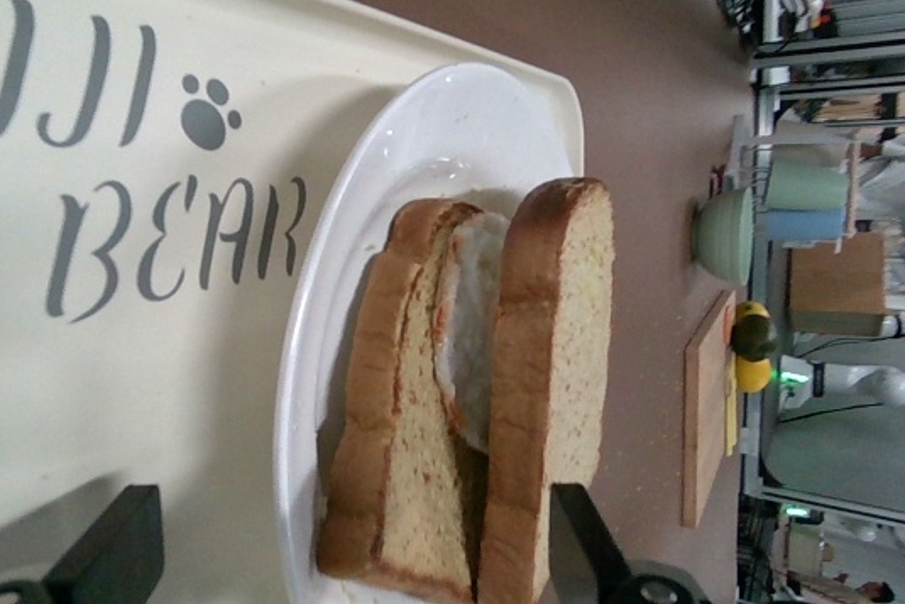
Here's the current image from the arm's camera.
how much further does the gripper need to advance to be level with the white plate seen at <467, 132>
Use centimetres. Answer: About 9.4 centimetres.
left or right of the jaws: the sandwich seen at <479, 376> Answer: Right.
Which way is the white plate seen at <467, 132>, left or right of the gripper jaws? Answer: Right.
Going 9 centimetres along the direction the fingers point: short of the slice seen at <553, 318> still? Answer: No.
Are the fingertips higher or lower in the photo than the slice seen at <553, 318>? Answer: Lower.
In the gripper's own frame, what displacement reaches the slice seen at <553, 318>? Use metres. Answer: Right: 0.058 metres / up: 0.037 metres / forward: 0.044 metres.
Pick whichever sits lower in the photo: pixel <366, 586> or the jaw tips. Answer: Pixel <366, 586>.
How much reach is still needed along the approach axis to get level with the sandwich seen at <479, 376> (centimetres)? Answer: About 5.9 centimetres.
